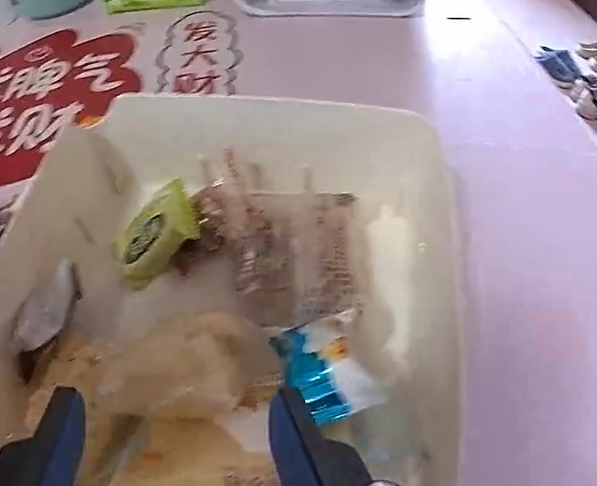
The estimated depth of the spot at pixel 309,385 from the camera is 21.5 cm.
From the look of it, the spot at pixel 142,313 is 30.4 cm from the camera.
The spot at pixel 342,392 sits 21.2 cm from the camera.
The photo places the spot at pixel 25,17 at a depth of 58.7 cm.
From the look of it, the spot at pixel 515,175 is 40.3 cm from the camera.
